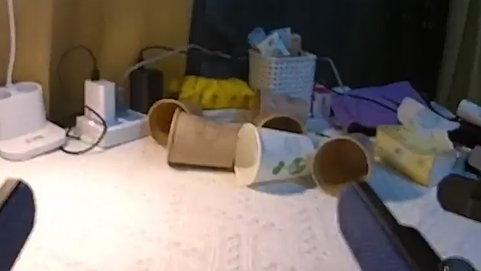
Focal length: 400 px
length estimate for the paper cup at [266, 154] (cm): 9
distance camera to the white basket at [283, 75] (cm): 67
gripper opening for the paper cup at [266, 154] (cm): 6
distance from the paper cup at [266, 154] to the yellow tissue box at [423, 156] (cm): 22
